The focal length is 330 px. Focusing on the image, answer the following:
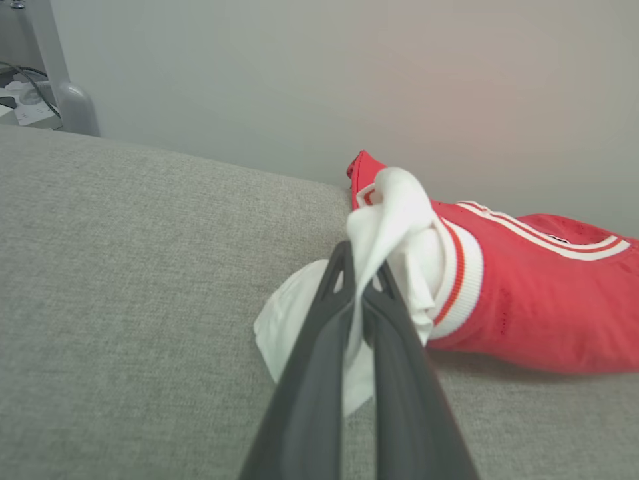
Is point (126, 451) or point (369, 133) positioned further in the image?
point (369, 133)

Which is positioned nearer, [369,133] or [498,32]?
[498,32]

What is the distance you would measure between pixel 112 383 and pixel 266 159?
383 millimetres

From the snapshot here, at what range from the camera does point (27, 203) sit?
17.0 centimetres

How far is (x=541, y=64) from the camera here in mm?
337

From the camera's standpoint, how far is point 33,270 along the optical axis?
0.478 feet

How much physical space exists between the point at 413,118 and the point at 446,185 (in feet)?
0.400

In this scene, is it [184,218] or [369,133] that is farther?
[369,133]

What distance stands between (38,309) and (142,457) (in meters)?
0.074

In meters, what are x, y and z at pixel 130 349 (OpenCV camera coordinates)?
(-0.074, 0.043, 0.133)

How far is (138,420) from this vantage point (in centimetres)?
11.8

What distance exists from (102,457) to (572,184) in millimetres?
576

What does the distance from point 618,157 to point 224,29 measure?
20.92 inches

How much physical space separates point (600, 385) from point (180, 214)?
10.30 inches

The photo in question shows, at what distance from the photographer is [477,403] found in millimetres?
150

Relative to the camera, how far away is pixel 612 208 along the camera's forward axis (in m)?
0.464

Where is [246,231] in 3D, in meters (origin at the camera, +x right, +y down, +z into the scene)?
(-0.042, -0.005, 0.191)

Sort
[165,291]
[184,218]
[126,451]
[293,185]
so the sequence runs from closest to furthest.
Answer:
1. [126,451]
2. [165,291]
3. [184,218]
4. [293,185]

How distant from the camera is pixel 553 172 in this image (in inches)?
17.09

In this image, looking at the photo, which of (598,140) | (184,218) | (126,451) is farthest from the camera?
(598,140)

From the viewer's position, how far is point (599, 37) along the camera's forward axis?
0.308 meters

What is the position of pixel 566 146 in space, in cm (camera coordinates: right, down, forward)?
(33.2, -12.6, 40.4)

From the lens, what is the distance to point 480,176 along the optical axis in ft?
1.484
